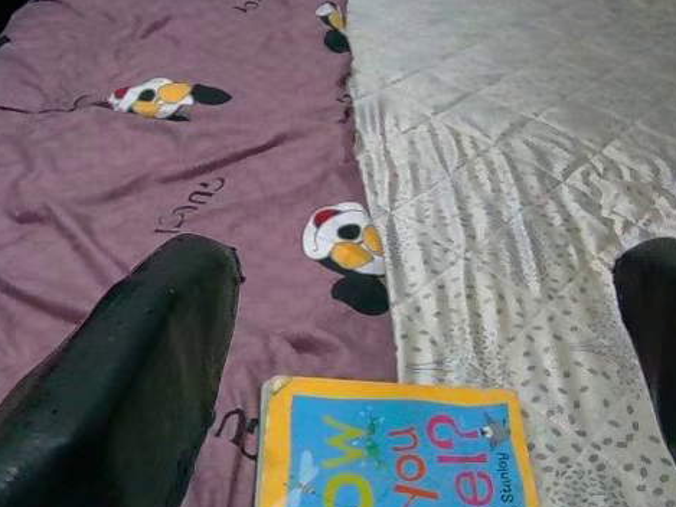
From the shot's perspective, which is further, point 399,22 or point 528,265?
point 399,22

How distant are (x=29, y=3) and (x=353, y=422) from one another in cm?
84.7

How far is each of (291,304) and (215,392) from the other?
398 millimetres

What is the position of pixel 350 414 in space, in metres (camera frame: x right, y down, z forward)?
(0.010, 0.110, 0.411)

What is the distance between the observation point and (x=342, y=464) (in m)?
0.390

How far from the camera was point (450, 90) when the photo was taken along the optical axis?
2.648ft

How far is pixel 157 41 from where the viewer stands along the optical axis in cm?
82.3

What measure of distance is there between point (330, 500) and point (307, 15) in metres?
0.714

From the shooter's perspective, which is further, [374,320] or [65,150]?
[65,150]

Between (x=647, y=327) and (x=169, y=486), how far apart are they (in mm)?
73

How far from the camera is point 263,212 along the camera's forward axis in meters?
0.577

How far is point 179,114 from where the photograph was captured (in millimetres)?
694

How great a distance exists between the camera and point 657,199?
0.653 m

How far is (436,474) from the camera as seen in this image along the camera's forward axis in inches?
15.62

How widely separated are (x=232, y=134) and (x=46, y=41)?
347 millimetres

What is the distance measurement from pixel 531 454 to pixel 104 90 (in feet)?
2.046

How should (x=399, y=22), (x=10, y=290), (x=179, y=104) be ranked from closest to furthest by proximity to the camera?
(x=10, y=290)
(x=179, y=104)
(x=399, y=22)

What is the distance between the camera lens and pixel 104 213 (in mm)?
564

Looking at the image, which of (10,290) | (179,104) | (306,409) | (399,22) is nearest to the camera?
(306,409)

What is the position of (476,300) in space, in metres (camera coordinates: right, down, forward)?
(0.127, 0.043, 0.536)

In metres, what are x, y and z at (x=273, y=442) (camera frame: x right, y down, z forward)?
(-0.041, 0.121, 0.388)

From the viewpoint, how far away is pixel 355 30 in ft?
3.043

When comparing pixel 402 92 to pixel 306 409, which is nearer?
pixel 306 409
